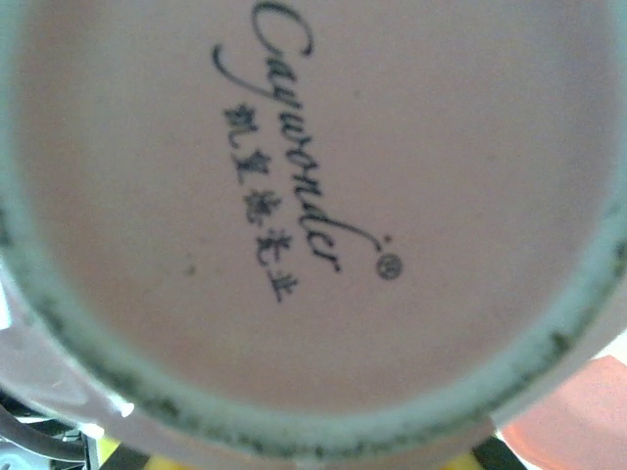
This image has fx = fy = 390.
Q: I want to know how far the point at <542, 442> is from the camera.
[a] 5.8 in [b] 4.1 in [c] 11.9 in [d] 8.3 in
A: [c] 11.9 in
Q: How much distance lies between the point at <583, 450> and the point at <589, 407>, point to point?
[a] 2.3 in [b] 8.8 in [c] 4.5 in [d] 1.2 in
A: [d] 1.2 in
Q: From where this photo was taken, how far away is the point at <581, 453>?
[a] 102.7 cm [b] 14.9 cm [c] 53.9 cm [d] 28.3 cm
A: [d] 28.3 cm
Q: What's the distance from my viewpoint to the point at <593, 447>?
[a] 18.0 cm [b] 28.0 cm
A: [b] 28.0 cm
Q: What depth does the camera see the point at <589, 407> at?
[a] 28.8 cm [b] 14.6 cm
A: [a] 28.8 cm
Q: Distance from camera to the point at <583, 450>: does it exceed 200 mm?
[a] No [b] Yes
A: [b] Yes
